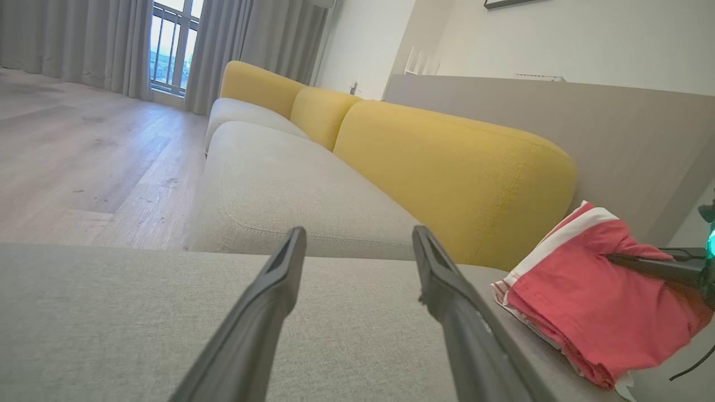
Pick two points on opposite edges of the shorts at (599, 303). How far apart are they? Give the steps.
Physical size ≈ 15.3 cm
Edge pixels: (560, 348), (650, 245)
Size in the image = √((650 - 560)² + (348 - 245)²) = 137 px
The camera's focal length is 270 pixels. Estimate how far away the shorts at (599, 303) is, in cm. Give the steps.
Distance = focal length × physical size / size in the image = 270 × 15.3 / 137 = 30.2 cm
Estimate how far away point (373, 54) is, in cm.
201.7
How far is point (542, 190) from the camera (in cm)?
67.7
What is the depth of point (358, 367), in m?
0.212
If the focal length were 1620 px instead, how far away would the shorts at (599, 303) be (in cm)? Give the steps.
Distance = focal length × physical size / size in the image = 1620 × 15.3 / 137 = 180.9 cm
